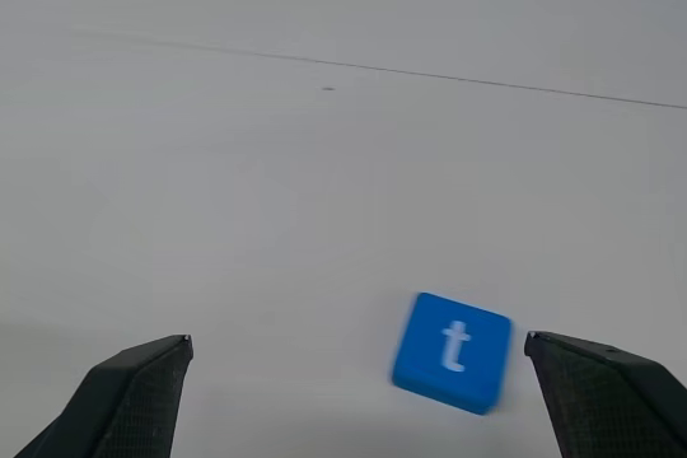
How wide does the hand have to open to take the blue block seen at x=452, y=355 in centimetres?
Around 3.5 centimetres across.
